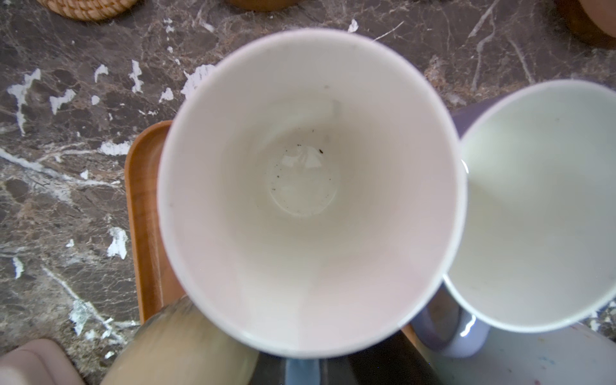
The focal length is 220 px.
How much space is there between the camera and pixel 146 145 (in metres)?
0.150

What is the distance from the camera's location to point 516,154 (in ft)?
0.345

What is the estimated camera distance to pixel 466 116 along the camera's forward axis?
0.267 feet

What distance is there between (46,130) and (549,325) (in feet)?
0.995

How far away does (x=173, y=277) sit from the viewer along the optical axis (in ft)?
0.552

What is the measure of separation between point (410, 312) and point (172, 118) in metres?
0.177

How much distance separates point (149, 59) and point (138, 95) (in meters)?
0.025

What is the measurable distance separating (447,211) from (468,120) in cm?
3.9

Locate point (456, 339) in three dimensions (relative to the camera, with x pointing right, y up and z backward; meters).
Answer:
(0.073, -0.064, -0.100)

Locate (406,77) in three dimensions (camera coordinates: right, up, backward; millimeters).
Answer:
(27, 28, -55)

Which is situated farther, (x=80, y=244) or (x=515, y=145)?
(x=80, y=244)

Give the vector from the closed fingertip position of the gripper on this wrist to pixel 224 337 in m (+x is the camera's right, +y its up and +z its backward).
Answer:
(-0.035, -0.014, -0.009)

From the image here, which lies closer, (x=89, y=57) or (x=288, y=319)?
(x=288, y=319)

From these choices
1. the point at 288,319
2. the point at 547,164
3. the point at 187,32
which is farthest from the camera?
the point at 187,32

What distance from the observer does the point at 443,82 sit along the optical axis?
0.158m

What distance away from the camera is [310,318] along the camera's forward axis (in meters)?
0.071

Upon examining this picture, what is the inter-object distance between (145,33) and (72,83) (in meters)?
0.062

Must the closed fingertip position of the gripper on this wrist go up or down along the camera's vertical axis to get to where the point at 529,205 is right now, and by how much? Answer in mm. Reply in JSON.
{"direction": "up", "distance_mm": 45}

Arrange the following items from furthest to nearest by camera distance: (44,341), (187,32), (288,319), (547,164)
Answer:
(44,341) > (187,32) > (547,164) > (288,319)

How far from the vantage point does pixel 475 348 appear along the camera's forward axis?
0.101 meters

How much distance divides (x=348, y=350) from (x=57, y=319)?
0.245m

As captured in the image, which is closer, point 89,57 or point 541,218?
point 541,218

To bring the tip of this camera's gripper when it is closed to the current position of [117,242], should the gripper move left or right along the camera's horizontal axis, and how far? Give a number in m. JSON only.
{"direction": "left", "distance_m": 0.141}

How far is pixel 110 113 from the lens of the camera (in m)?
0.156

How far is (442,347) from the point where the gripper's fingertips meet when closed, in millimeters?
76

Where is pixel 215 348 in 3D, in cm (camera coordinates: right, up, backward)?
(-3.8, -6.6, -9.8)

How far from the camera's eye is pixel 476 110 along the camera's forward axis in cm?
7.9
